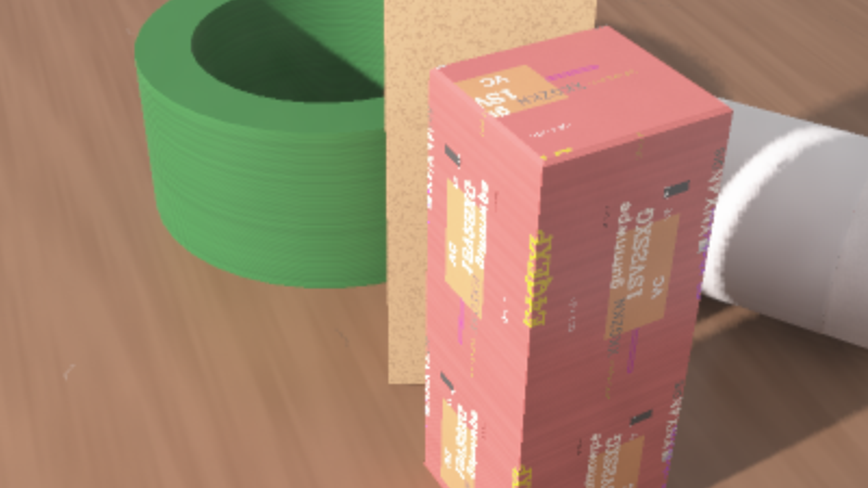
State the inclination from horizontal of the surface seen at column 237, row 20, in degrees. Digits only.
90

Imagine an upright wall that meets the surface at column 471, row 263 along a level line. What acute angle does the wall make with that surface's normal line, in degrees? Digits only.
90

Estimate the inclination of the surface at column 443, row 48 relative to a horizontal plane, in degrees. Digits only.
90

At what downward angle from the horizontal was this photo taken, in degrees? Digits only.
36

